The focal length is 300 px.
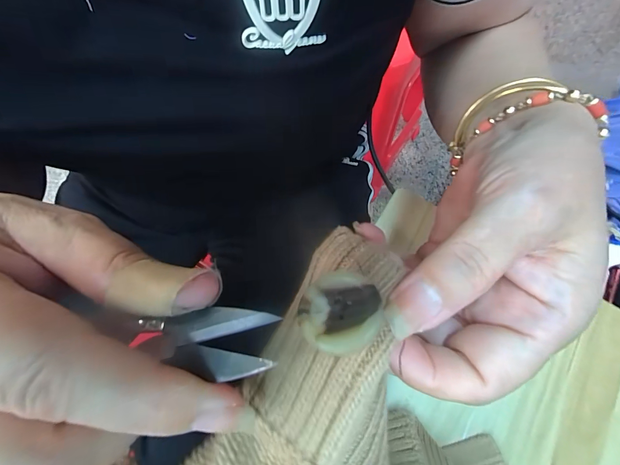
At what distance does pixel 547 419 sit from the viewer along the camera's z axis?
0.225 m

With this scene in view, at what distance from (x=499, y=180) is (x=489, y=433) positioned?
0.705ft

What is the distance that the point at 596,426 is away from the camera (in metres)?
0.224

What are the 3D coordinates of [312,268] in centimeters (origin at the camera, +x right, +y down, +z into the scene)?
(0.1, 1.4, 11.5)

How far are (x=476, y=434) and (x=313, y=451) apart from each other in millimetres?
208

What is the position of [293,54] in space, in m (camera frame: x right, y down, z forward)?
(-0.008, -0.085, 0.142)

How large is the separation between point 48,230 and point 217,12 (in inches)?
4.30

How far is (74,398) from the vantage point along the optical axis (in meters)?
0.066

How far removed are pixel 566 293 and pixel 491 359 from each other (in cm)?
3.2

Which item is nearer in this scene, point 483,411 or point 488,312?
point 488,312

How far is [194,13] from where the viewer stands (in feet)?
0.430

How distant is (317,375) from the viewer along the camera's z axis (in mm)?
90

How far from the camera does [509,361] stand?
0.097m

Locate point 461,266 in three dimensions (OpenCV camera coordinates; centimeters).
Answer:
(4.7, 1.1, 9.3)

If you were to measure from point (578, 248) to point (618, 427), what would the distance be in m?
0.236

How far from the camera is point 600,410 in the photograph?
0.226m

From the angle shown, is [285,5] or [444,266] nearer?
[444,266]

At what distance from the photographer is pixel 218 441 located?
89 mm

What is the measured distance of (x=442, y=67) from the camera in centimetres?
24.7

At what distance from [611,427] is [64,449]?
337mm

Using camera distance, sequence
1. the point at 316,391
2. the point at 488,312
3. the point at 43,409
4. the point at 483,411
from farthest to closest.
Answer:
the point at 483,411 → the point at 488,312 → the point at 316,391 → the point at 43,409

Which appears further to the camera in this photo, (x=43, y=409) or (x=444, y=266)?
(x=444, y=266)

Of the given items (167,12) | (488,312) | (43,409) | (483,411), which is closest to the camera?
(43,409)
